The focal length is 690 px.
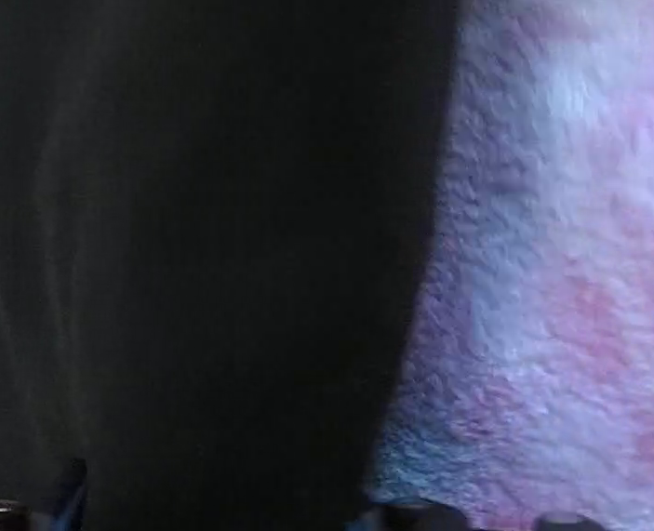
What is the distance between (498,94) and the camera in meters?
0.14

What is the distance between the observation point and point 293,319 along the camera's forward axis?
110 millimetres

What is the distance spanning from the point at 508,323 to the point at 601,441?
3.0cm

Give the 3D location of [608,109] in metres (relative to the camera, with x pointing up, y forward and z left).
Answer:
(0.031, 0.126, -0.056)

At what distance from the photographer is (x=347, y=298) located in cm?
11.2

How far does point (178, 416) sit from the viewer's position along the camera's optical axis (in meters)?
0.11

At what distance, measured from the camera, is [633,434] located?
0.12 metres

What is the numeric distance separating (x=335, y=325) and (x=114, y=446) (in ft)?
0.14

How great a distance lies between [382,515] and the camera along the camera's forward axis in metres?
0.11

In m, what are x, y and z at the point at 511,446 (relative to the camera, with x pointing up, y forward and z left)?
(-0.035, 0.130, -0.037)

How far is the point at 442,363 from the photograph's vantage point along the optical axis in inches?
5.65

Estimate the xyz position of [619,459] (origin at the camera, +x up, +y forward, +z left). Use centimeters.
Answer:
(-3.4, 11.6, -5.5)

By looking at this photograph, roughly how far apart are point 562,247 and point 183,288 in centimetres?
7.2

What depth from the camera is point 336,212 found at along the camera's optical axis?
111 millimetres

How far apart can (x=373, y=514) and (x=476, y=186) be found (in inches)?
2.82

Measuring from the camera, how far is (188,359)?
0.11 metres

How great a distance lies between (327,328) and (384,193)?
24 millimetres
